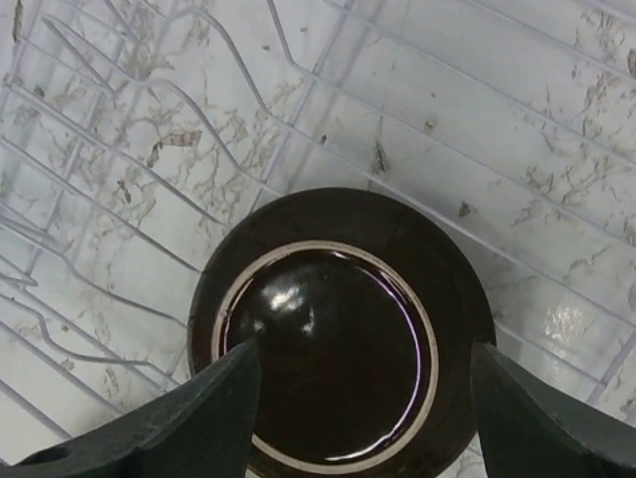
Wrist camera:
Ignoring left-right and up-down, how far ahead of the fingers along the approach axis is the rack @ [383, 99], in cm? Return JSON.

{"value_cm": 16.4}

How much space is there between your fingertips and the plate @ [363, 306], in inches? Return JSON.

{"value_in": 3.4}

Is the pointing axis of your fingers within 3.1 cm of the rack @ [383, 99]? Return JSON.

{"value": true}

